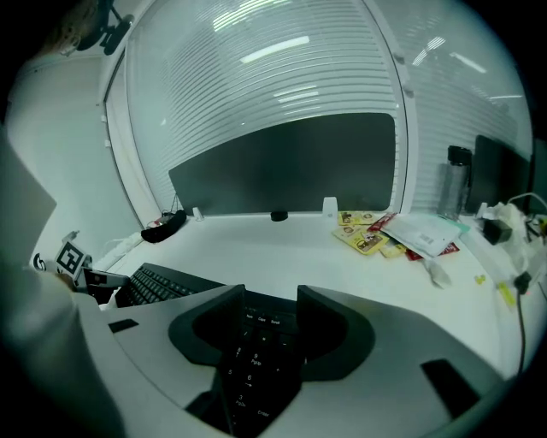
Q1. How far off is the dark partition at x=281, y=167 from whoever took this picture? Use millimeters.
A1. 325 millimeters

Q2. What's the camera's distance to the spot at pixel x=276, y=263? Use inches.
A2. 9.4 inches

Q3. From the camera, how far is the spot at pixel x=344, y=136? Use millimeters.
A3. 237 millimeters

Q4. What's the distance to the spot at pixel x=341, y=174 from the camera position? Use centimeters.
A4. 28.3 centimeters

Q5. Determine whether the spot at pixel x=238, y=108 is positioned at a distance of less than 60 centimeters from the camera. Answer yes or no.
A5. yes

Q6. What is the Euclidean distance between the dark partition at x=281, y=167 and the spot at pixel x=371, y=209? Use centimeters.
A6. 26.7 centimeters

